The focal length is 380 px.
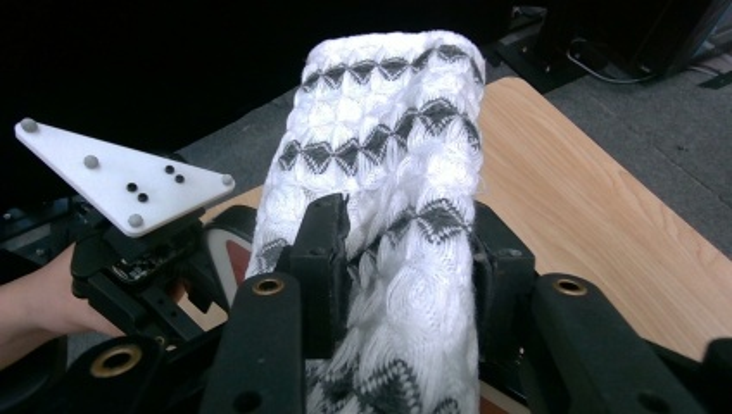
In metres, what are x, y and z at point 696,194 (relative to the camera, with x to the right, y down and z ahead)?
(0.982, -0.043, 1.096)

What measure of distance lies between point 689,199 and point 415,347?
1.395 metres

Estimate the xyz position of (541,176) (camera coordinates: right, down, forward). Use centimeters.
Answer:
(21.9, -3.9, 46.1)

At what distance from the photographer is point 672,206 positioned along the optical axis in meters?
1.087

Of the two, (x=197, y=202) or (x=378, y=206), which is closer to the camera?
(x=378, y=206)

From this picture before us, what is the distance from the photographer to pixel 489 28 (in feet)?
4.657

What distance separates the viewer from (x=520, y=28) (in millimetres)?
1561

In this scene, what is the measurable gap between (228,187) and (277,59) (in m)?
1.184

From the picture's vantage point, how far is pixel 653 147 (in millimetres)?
1196

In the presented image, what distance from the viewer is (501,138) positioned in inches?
19.67

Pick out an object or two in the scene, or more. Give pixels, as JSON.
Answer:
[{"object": "cloth", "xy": [389, 130]}]

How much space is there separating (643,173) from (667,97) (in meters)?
0.360

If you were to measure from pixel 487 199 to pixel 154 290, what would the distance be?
0.372 meters

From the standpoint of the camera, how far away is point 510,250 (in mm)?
78

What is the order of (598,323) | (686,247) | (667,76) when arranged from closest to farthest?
(598,323), (686,247), (667,76)

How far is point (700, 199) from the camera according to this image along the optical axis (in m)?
1.086

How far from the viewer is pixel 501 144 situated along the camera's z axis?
0.495 metres

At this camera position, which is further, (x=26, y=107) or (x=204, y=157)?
(x=204, y=157)
